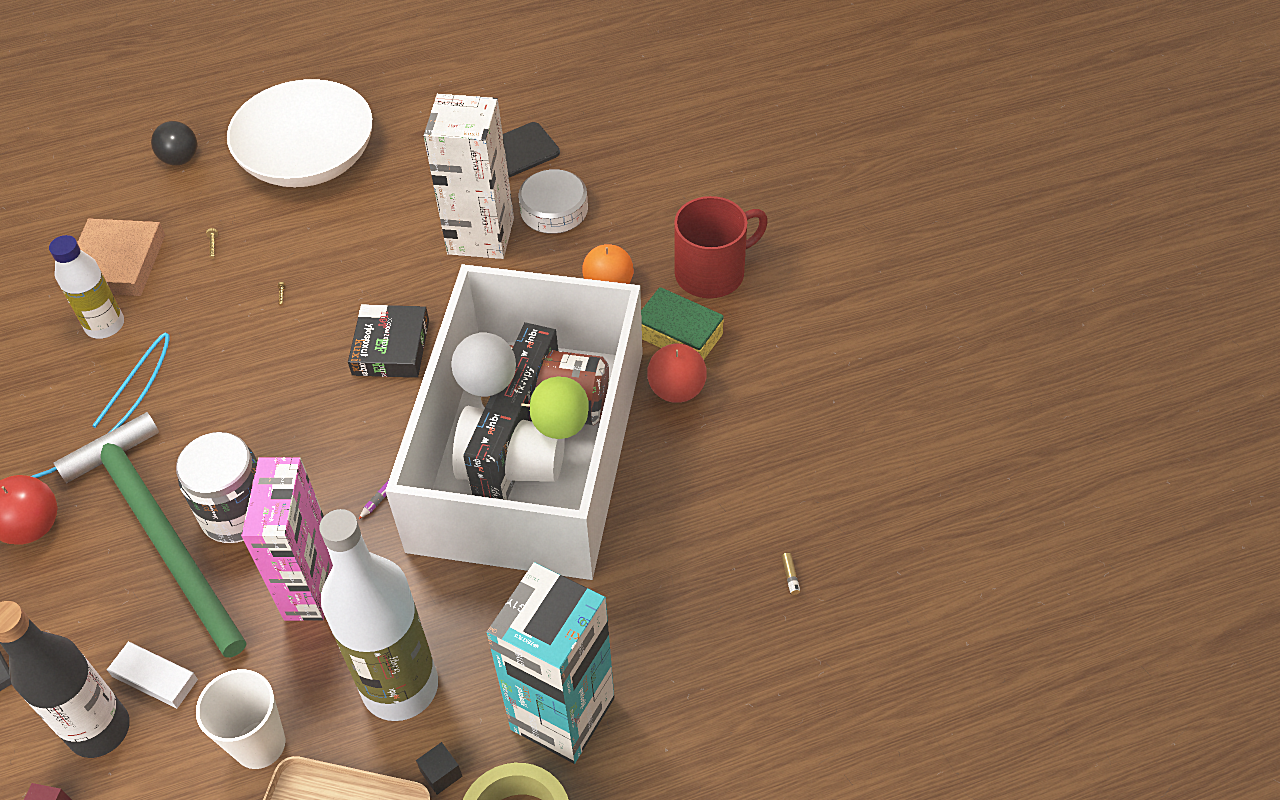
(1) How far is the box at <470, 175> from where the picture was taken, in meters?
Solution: The box at <470, 175> sits about 1.55 m away.
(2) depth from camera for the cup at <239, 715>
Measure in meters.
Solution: The camera is 1.29 m from the cup at <239, 715>.
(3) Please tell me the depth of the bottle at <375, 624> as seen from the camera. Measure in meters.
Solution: Its depth is about 1.16 m.
